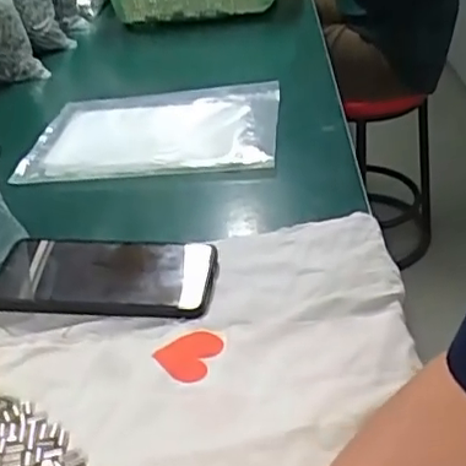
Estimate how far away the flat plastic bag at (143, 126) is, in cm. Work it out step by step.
Endpoints: (16, 165), (276, 145)
Real size ≈ 28.2 cm
Apparent size = √((276 - 16)² + (165 - 145)²) = 261 px
Focal length ≈ 690 px
Depth = focal length × real size / apparent size = 690 × 28.2 / 261 = 74.6 cm
